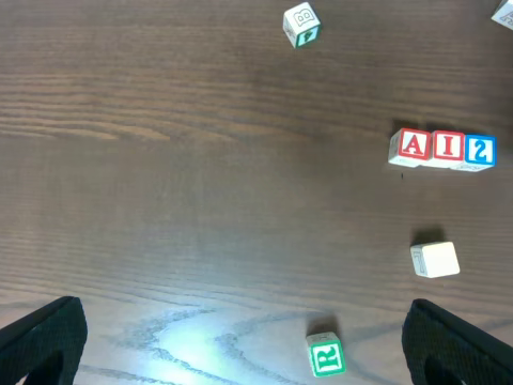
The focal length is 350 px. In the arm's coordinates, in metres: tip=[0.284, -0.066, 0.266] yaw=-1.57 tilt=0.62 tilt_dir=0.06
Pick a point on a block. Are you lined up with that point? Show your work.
Block: at (434, 256)
Where the gripper would land if it went straight down: (250, 268)
Error right in the image ≈ 0.175 m
Error up in the image ≈ 0.013 m
Image right, in the arm's axes = (cos(yaw), sin(yaw)) = (cos(-1.57), sin(-1.57)) = (0.001, -1.000)
Image up, in the arm's axes = (-sin(yaw), cos(yaw)) = (1.000, 0.001)
Move = error right * image right + error up * image up = 0.175 * (0.001, -1.000) + 0.013 * (1.000, 0.001) = (0.013, -0.175) m
Goal = tip + move = (0.284, -0.066) + (0.013, -0.175) = (0.297, -0.241) m
Length of the move = sqrt(0.013^2 + (-0.175)^2) = 0.175 m
Lined up (within 0.02 m)? 0.175 >= 0.02, so no
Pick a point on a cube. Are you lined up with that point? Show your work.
Cube: at (327, 358)
Where the gripper would land if it went straight down: (250, 268)
Error right in the image ≈ 0.071 m
Error up in the image ≈ -0.080 m
Image right, in the arm's axes = (cos(yaw), sin(yaw)) = (cos(-1.57), sin(-1.57)) = (0.001, -1.000)
Image up, in the arm's axes = (-sin(yaw), cos(yaw)) = (1.000, 0.001)
Move = error right * image right + error up * image up = 0.071 * (0.001, -1.000) + (-0.080) * (1.000, 0.001) = (-0.080, -0.071) m
Goal = tip + move = (0.284, -0.066) + (-0.080, -0.071) = (0.204, -0.137) m
Length of the move = sqrt((-0.080)^2 + (-0.071)^2) = 0.107 m
Lined up (within 0.02 m)? 0.107 >= 0.02, so no
